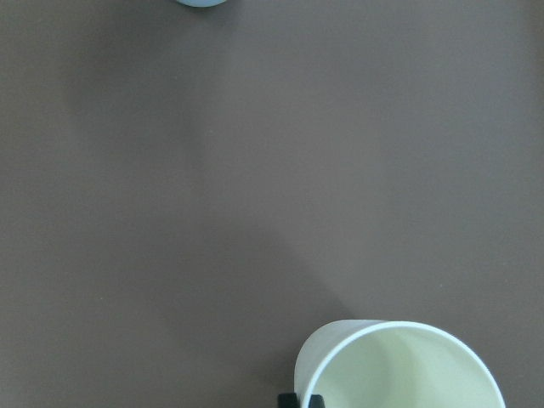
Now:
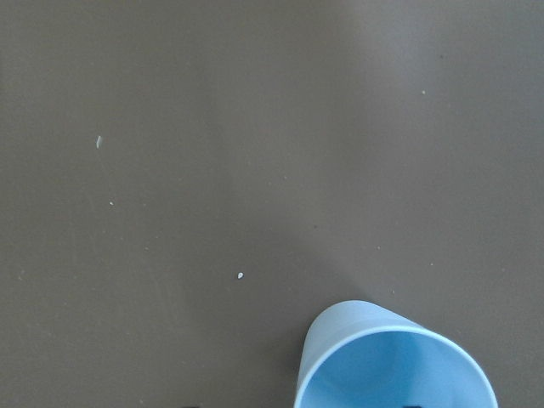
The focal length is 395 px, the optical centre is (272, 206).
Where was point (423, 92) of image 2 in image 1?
out of view
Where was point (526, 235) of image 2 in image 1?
out of view
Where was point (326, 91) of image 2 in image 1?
out of view
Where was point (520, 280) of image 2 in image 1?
out of view
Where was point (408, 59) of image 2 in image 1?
out of view
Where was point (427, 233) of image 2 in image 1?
out of view
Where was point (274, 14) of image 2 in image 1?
out of view
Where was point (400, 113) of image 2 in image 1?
out of view
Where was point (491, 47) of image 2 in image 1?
out of view
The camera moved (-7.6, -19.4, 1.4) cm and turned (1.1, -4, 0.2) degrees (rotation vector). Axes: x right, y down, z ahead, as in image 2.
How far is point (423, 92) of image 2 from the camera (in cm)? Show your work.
Match in image 1: out of view, so can't triangulate
Depth by eye ≈ 21.2 cm
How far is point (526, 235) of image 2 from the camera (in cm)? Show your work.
Match in image 1: out of view, so can't triangulate
Depth by eye ≈ 21.3 cm
